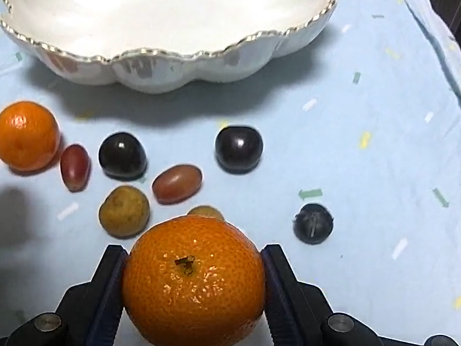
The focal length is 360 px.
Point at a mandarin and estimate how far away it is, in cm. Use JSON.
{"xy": [192, 278], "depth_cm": 9.2}
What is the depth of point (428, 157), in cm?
20.8
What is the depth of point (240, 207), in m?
0.20
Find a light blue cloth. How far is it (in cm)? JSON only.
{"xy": [375, 115], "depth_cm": 23.3}
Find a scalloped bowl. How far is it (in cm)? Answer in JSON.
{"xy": [153, 6], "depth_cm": 31.6}
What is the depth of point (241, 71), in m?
0.21
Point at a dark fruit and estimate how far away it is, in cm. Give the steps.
Location: (123, 160)
Edges: (98, 155), (145, 155)
Apparent size = 145 - 98 = 47 px
True size: about 2.8 cm
Distance from the camera = focal length * true size / apparent size = 360 * 2.8 / 47 = 21.4 cm
